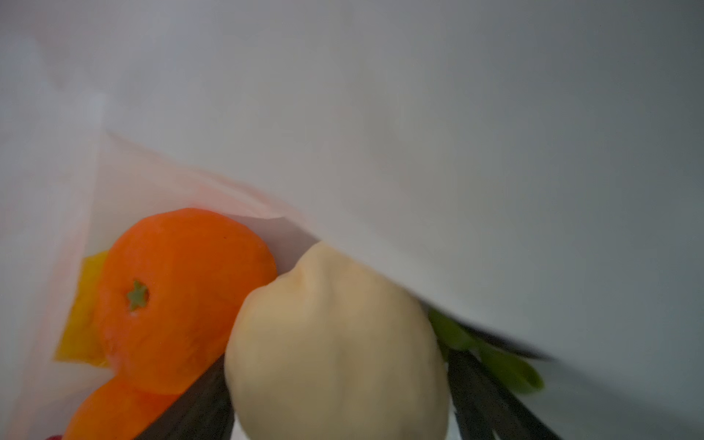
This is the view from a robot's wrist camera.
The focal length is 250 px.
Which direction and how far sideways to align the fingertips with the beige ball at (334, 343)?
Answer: 0.3 centimetres left
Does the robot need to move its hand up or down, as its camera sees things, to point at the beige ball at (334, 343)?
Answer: up
